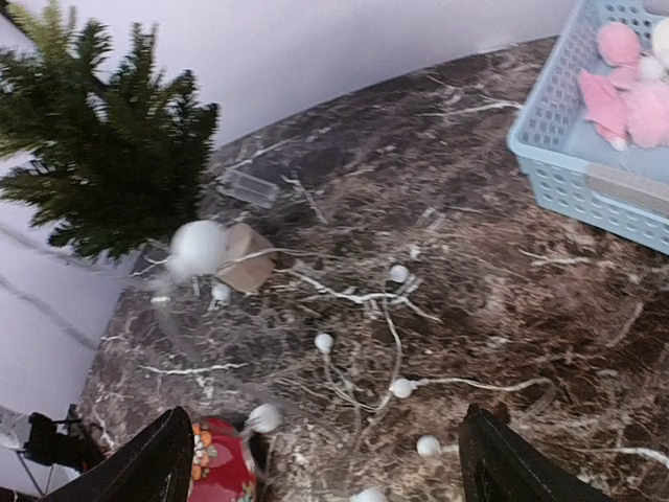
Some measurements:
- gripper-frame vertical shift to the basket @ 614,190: 1.9 inches up.
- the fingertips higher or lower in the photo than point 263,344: Lower.
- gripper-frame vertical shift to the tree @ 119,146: 2.1 inches up.
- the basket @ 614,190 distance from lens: 6.5 inches.
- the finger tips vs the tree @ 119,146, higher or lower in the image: Lower.
